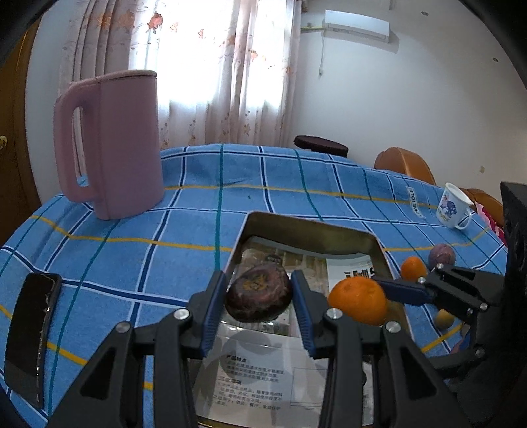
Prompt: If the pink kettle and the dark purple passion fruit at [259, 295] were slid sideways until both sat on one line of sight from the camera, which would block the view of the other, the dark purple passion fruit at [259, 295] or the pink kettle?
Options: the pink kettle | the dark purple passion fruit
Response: the dark purple passion fruit

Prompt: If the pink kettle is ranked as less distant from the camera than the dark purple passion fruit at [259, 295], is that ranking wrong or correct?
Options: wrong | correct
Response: wrong

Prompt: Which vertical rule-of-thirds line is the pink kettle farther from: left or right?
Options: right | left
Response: right

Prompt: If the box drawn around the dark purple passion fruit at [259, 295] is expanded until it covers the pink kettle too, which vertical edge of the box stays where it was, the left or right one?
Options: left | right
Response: right

